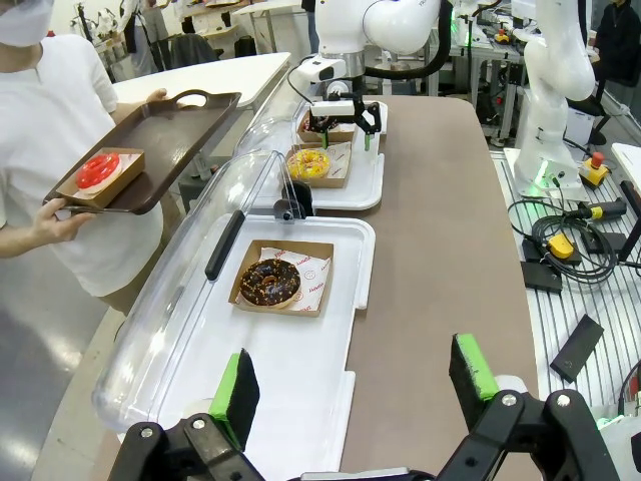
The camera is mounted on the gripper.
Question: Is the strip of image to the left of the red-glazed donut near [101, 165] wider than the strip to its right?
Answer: no

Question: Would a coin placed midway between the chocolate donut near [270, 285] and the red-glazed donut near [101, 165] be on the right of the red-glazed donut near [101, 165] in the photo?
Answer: yes

